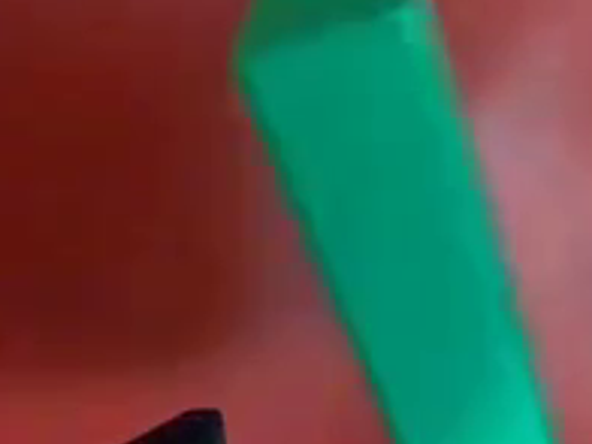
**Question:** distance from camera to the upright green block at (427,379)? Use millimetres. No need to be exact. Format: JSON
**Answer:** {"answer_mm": 91}

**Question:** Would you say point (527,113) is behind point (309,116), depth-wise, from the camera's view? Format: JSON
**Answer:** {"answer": true}

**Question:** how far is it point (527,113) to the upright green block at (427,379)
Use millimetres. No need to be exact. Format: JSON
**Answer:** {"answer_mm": 37}

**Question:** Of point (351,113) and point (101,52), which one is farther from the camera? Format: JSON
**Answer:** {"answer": "point (101,52)"}

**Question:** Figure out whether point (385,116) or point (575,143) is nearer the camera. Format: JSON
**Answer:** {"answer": "point (385,116)"}

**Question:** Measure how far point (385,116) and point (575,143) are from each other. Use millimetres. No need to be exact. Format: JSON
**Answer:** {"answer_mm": 42}

